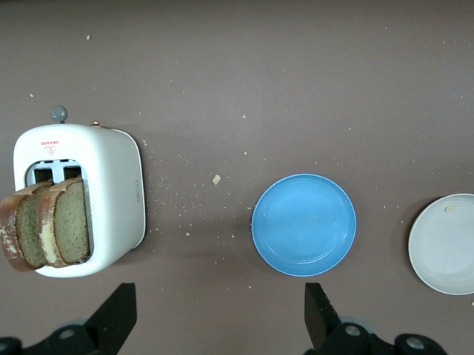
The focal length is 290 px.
1. How much reach is still needed along the approach axis to get level with the blue plate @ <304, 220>, in millimetres?
391mm.
2. Quick check: fingertips to the toaster, along the approach axis, how far, in millimetres?
237mm.
3. If we only count the gripper's forward direction, how far is the slice @ <18, 207> from the fingertips, in millimetres?
174mm.
4. Which direction, up or down in its own view, must the hand go to point right at the toaster?
Up.
